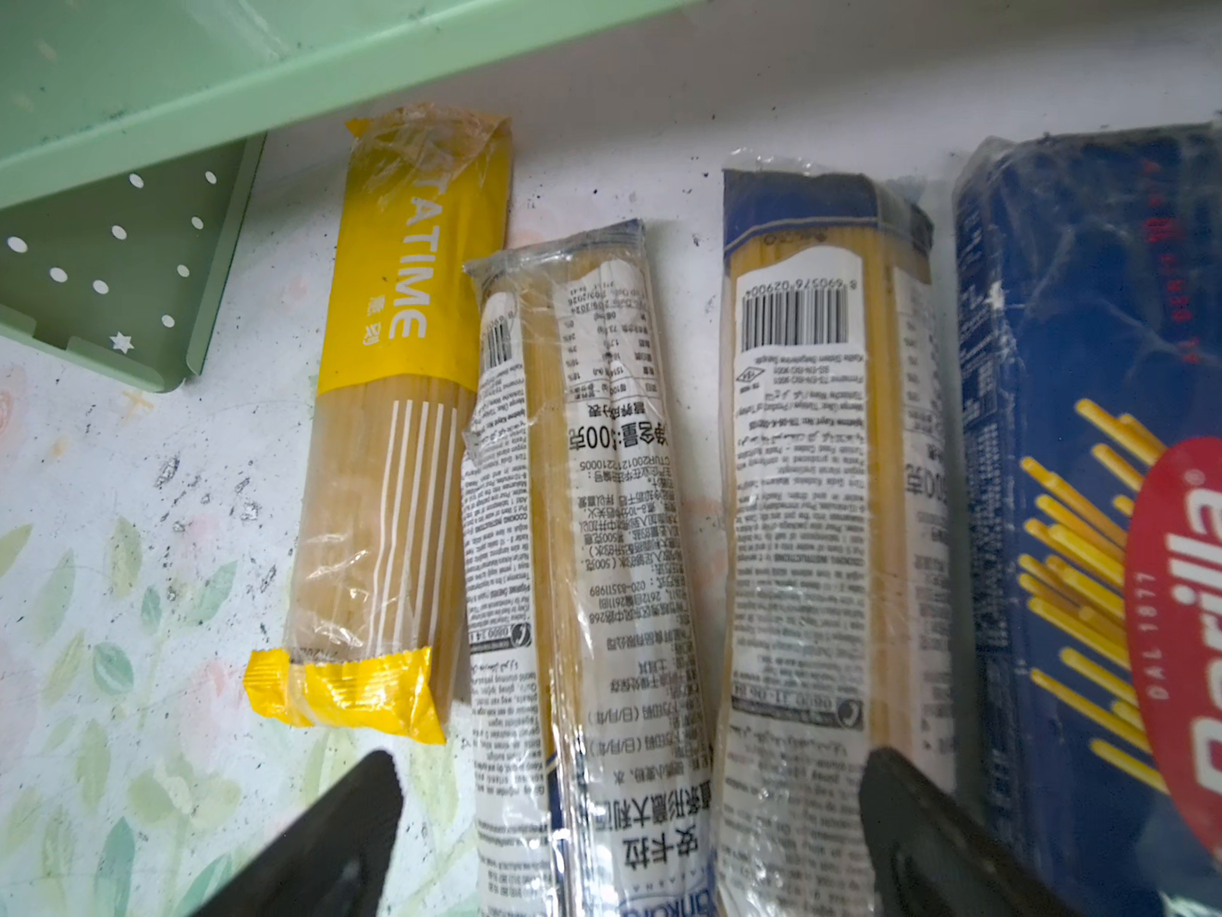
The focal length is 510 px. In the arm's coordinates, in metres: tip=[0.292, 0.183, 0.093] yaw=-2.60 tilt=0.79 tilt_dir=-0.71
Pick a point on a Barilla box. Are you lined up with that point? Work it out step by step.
Barilla box: at (1150, 475)
Spot straight below the gripper: (692, 724)
Offset right in the image ≈ 0.113 m
Offset up in the image ≈ 0.057 m
Image right, in the arm's axes = (cos(yaw), sin(yaw)) = (cos(-2.60), sin(-2.60)) = (-0.857, -0.516)
Image up, in the arm's axes = (-sin(yaw), cos(yaw)) = (0.516, -0.857)
Move = offset right * image right + offset up * image up = 0.113 * (-0.857, -0.516) + 0.057 * (0.516, -0.857) = (-0.067, -0.107) m
New position = tip + move = (0.292, 0.183) + (-0.067, -0.107) = (0.225, 0.076) m
Length of the move = sqrt((-0.067)^2 + (-0.107)^2) = 0.126 m
Lined up (within 0.02 m)? 0.126 >= 0.02, so no
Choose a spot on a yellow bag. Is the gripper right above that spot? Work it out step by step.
Yellow bag: at (402, 399)
Spot straight below the gripper: (692, 724)
Offset right in the image ≈ -0.107 m
Offset up in the image ≈ 0.109 m
Image right, in the arm's axes = (cos(yaw), sin(yaw)) = (cos(-2.60), sin(-2.60)) = (-0.857, -0.516)
Image up, in the arm's axes = (-sin(yaw), cos(yaw)) = (0.516, -0.857)
Move = offset right * image right + offset up * image up = -0.107 * (-0.857, -0.516) + 0.109 * (0.516, -0.857) = (0.148, -0.038) m
New position = tip + move = (0.292, 0.183) + (0.148, -0.038) = (0.440, 0.145) m
Length of the move = sqrt(0.148^2 + (-0.038)^2) = 0.153 m
Lined up (within 0.02 m)? 0.153 >= 0.02, so no
